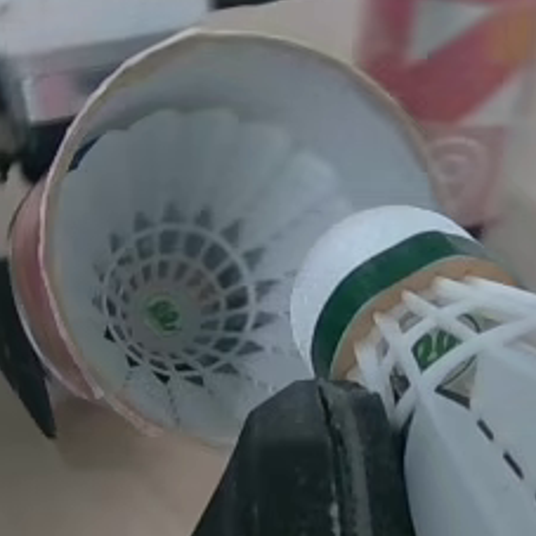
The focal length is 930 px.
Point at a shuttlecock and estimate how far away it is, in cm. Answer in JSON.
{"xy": [216, 157], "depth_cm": 17.8}
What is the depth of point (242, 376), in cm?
17.7
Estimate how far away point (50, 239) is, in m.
0.160
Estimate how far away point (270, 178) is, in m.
0.177
